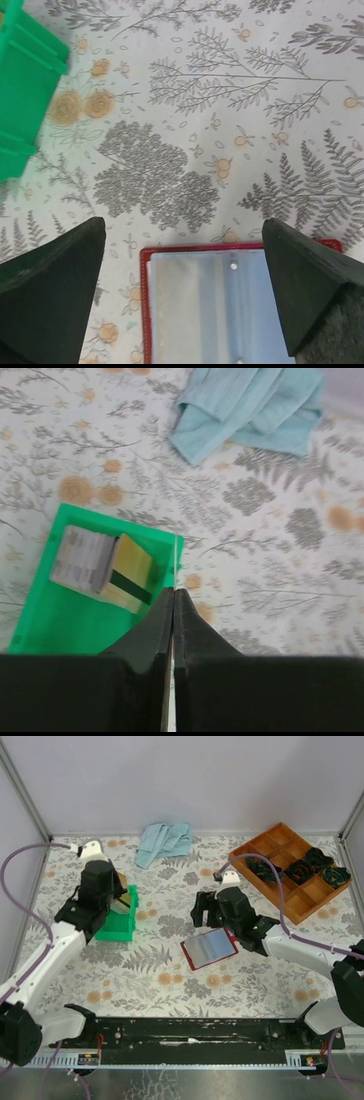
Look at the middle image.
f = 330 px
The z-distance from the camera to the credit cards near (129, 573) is 31.1 centimetres.
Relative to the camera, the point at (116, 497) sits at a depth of 39.5 centimetres.
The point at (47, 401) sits 41.0 centimetres from the camera.
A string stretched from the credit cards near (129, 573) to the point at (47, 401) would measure 26.2 centimetres.
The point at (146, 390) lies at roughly 44.9 centimetres from the camera.
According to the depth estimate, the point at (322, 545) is 44.4 centimetres from the camera.
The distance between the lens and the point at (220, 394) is 41.5 centimetres.
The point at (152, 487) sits 41.0 centimetres from the camera.
